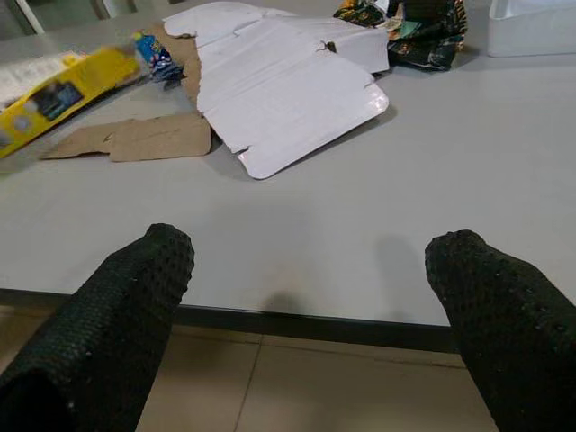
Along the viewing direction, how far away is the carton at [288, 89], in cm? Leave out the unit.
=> 22.3
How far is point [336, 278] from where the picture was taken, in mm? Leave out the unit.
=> 137
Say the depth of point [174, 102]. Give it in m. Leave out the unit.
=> 0.303
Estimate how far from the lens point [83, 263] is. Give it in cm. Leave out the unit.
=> 17.5
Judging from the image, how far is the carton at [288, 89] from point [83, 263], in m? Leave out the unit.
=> 0.150
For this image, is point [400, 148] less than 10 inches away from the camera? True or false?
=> true
